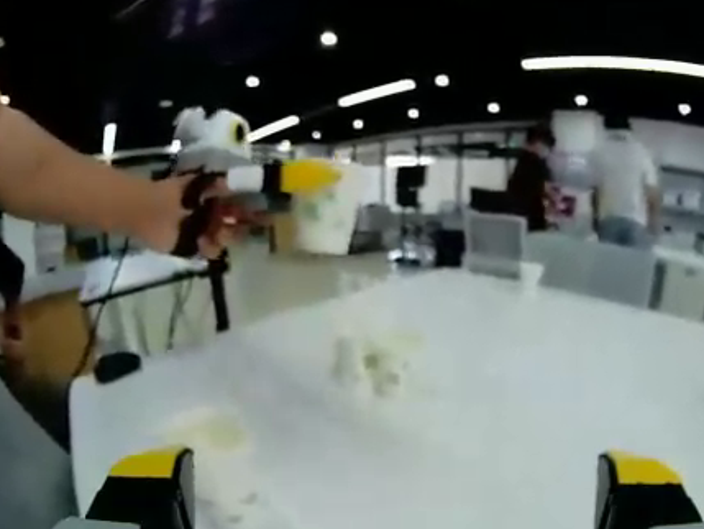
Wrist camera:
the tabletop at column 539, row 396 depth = 0.41 m
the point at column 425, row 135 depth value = 5.77 m
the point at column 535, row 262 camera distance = 1.04 m
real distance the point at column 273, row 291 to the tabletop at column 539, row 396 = 3.80 m
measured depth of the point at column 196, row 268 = 0.62 m
